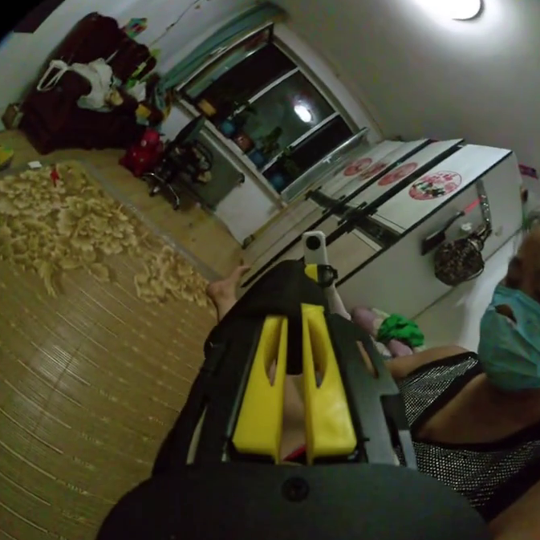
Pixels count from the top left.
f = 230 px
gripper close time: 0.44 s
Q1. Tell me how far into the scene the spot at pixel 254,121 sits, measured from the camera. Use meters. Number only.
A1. 3.62

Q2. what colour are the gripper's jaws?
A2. They're yellow.

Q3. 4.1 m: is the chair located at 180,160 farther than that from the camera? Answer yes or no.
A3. no

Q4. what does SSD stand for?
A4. solid-state drive

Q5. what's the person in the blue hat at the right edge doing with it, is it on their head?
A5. not a hat, it's a face mask

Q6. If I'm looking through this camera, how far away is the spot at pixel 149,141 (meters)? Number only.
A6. 2.47

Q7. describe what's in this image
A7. A tilted wide-angle view of a room at night, with a gripper in front, a masked person at the right, a white wardrobe, a dark window and a floral-patterned rug on the floor.

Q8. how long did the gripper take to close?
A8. 0.44 s

